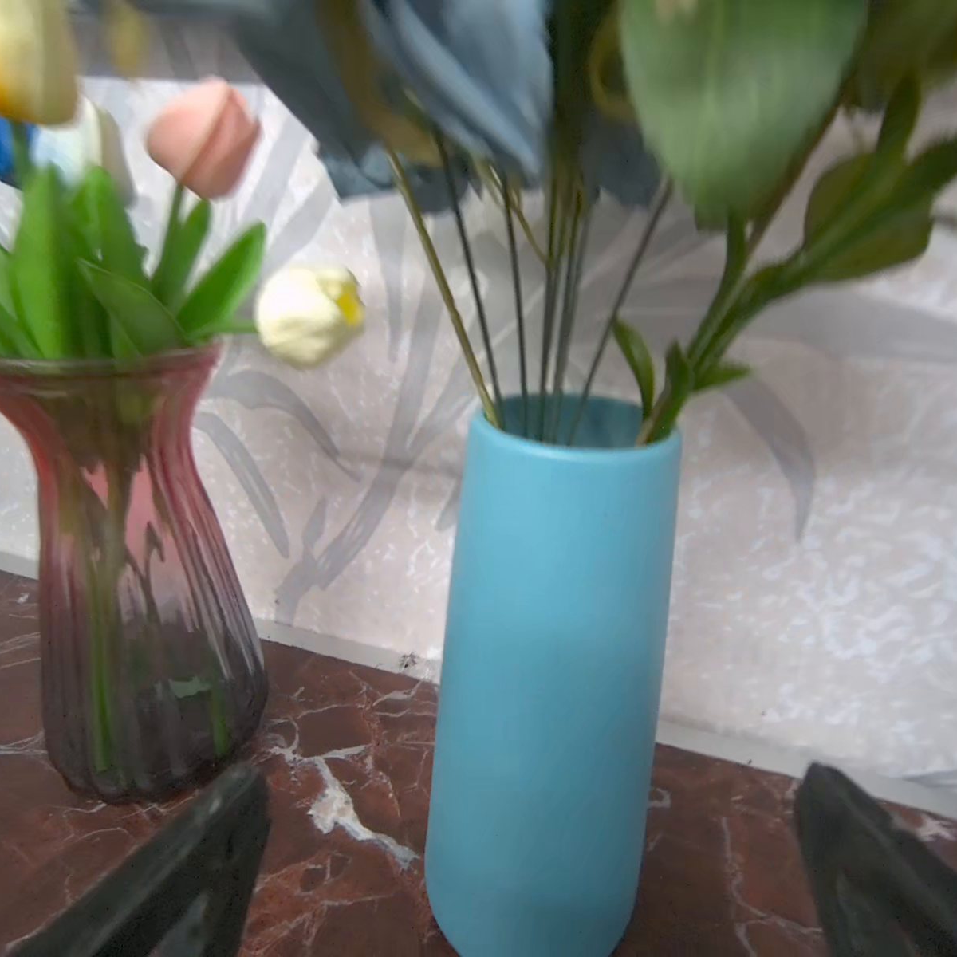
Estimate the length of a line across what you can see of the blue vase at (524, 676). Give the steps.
Physical span ≈ 8.1 cm
Endpoints: (442, 669), (659, 689)
Apparent span = √((659 - 442)² + (689 - 669)²) = 218 px
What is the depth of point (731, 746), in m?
0.356
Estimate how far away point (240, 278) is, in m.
0.234
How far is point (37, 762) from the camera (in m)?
0.297
